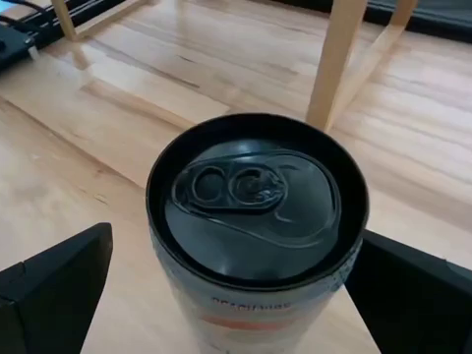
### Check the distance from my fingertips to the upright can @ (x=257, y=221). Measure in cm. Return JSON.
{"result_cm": 2.5}

